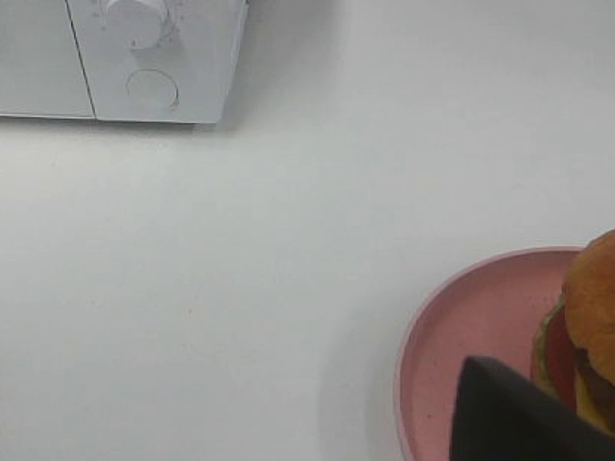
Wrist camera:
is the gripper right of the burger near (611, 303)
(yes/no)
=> No.
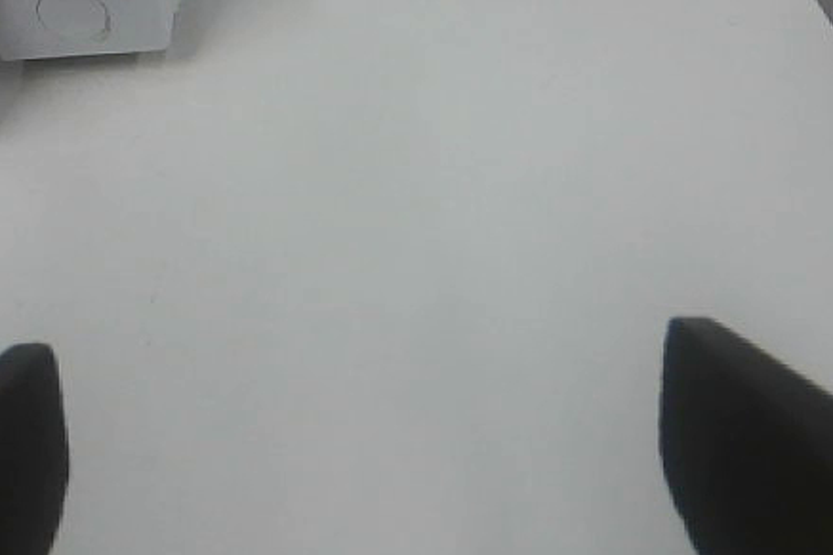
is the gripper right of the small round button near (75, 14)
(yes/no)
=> Yes.
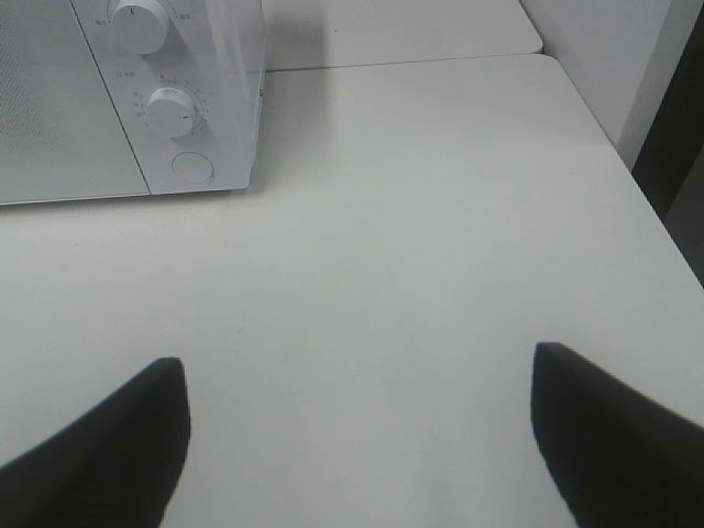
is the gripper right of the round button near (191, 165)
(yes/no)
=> Yes.
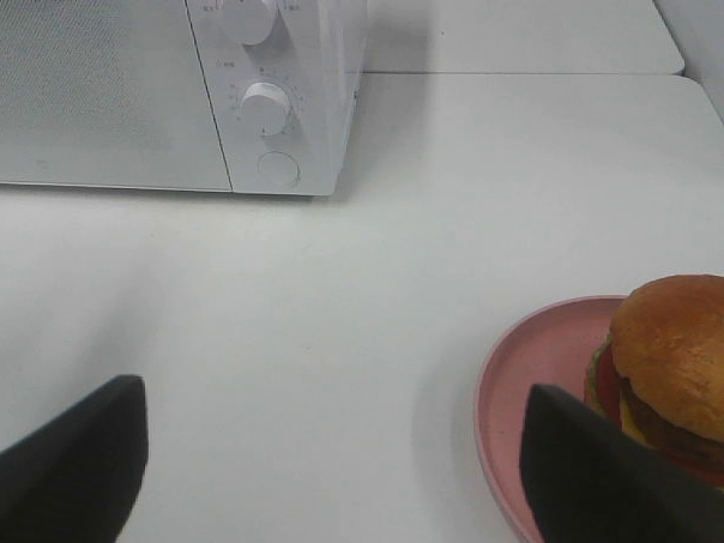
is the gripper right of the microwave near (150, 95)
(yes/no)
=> Yes.
